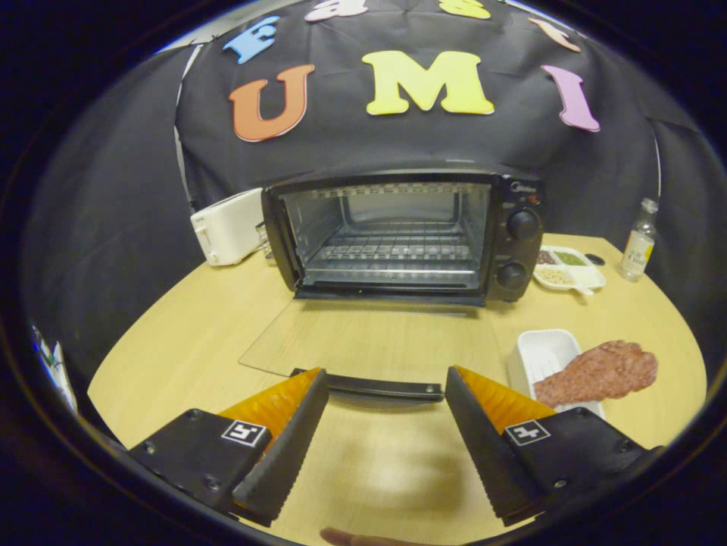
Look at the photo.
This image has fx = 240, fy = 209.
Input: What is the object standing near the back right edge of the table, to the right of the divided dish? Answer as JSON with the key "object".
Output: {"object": "small clear bottle with a label"}
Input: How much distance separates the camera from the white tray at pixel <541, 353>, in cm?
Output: Approx. 20.4 centimetres
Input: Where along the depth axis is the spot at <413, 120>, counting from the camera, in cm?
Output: Approx. 52.1 centimetres
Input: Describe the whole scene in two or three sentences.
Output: A black toaster oven with its glass door open stands on a light wooden table, with a white appliance to its left and white dishes holding food to its right. Colourful letters hang on a black cloth behind the table. Two gripper fingers with orange and black parts reach in from the bottom of the picture.
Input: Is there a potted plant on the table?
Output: No, there is no potted plant on the table.
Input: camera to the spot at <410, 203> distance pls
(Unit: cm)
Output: Approx. 47.5 centimetres
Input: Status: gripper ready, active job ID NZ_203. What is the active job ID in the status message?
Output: The active job ID is NZ_203.
